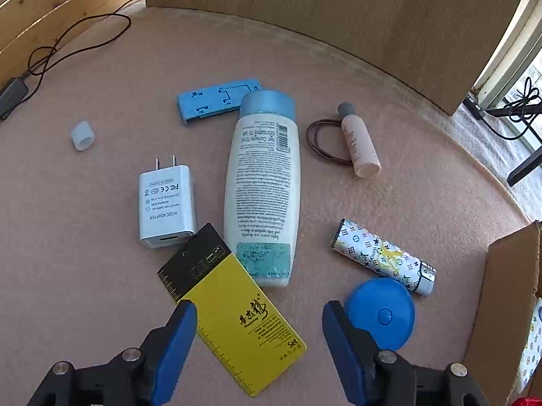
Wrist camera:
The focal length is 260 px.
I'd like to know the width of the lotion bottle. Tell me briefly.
Width-wise, the lotion bottle comes in at 46 mm.
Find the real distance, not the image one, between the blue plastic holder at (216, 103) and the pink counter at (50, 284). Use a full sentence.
The 3D distance between the blue plastic holder and the pink counter comes to 201 mm.
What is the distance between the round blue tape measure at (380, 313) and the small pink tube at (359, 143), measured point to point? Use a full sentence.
The segment joining the round blue tape measure and the small pink tube has a length of 118 mm.
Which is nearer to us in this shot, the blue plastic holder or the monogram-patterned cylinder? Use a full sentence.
Of the blue plastic holder and the monogram-patterned cylinder, the one in front from the camera's view is the monogram-patterned cylinder.
